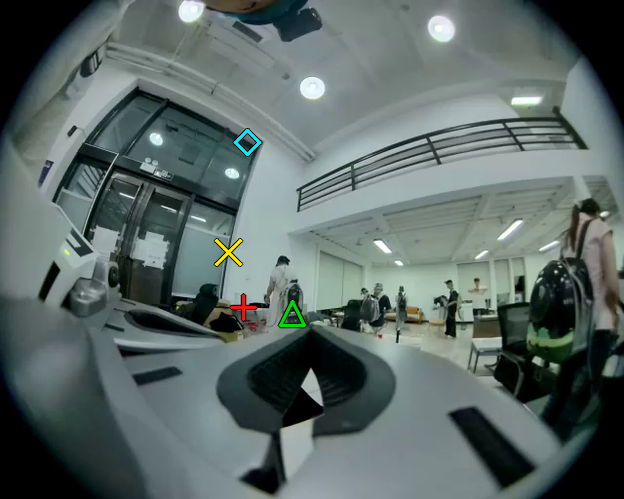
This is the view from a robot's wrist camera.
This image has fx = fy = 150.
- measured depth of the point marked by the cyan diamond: 3.10 meters.
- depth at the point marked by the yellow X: 2.69 meters.
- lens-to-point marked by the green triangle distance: 1.93 meters.
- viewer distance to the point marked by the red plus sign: 2.12 meters.
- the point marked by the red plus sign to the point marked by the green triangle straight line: 0.83 meters.
